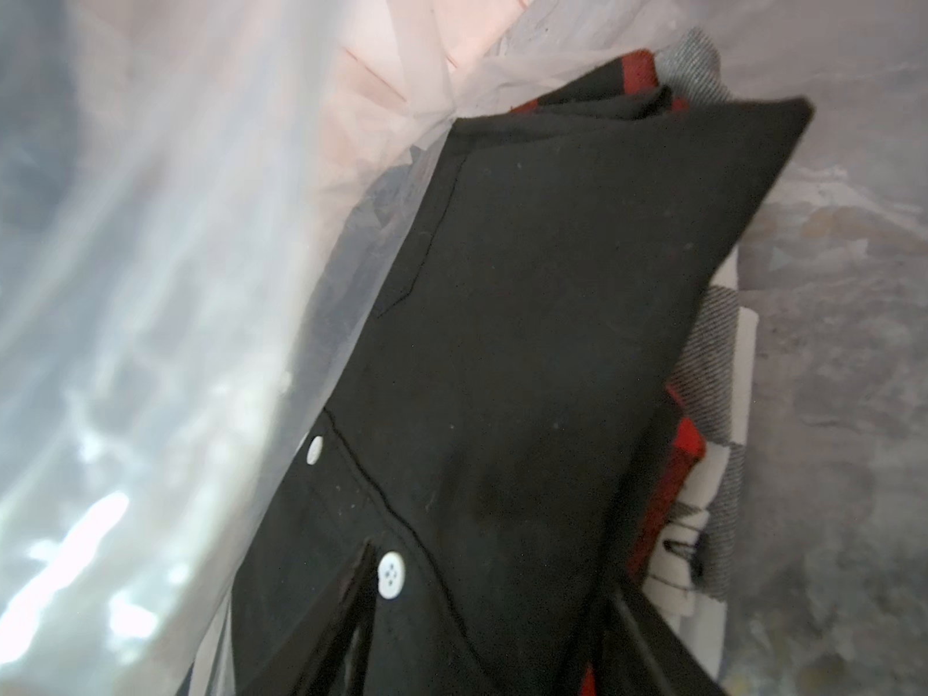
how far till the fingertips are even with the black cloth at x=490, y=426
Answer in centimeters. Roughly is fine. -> Approximately 3cm.
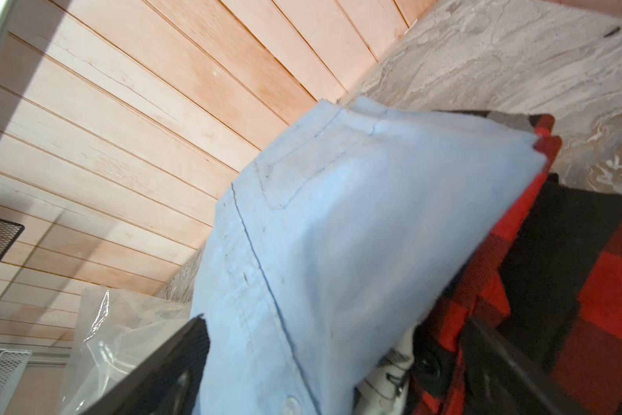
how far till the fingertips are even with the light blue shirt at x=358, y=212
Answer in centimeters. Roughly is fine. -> Approximately 4cm.
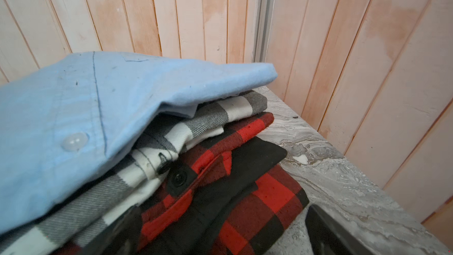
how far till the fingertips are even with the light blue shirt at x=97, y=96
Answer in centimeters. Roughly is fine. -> Approximately 7cm.
